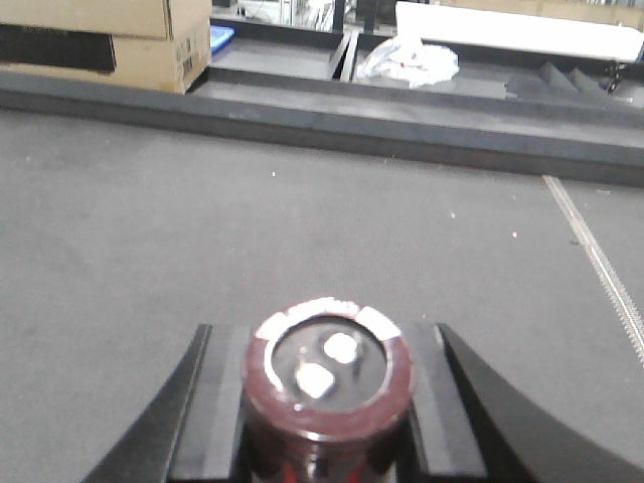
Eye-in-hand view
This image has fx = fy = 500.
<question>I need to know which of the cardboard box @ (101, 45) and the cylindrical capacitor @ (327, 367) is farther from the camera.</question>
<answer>cardboard box</answer>
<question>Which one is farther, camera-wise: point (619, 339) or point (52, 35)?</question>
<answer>point (52, 35)</answer>
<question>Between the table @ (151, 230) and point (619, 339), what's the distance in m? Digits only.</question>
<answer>0.610</answer>
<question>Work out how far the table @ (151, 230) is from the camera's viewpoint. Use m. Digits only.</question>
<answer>0.691</answer>
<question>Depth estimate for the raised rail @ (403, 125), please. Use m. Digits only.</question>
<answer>0.883</answer>
